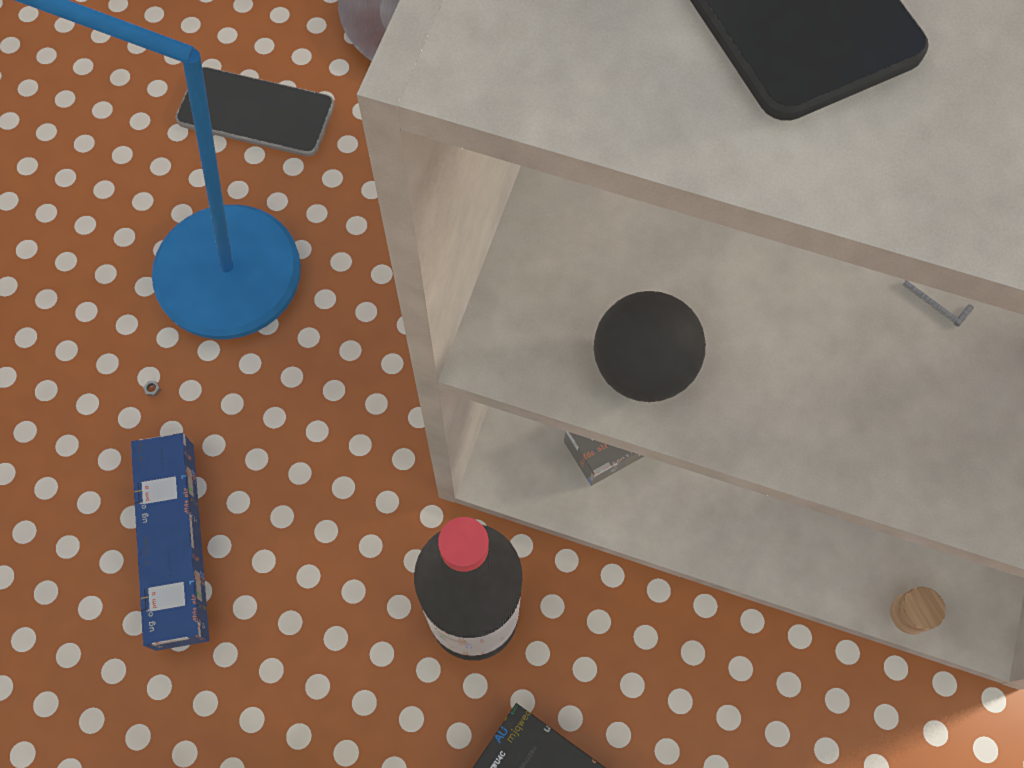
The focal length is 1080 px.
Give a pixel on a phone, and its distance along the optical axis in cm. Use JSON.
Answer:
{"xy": [262, 112], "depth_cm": 109.3}

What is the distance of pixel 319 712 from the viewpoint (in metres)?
0.900

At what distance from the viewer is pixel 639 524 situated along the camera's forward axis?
94.3 cm

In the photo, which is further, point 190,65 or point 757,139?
point 190,65

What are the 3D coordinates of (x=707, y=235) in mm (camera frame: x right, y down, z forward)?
(129, -98, 713)

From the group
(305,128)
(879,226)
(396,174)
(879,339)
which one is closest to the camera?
(879,226)

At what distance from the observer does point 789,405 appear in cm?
67.2

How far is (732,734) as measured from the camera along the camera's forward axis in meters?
0.898

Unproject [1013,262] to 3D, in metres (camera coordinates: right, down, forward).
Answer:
(0.177, -0.043, 0.381)

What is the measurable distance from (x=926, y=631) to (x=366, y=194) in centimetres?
65.3

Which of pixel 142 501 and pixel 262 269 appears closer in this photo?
pixel 142 501

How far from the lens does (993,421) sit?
670mm

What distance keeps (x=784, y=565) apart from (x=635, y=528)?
131 mm

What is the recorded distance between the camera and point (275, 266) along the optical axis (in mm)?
1023

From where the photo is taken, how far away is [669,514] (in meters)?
0.946

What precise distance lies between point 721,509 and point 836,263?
1.010 ft

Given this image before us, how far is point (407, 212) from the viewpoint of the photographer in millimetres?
476

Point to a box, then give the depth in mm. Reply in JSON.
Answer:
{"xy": [169, 543], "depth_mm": 910}

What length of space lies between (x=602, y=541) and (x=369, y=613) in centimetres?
21.0
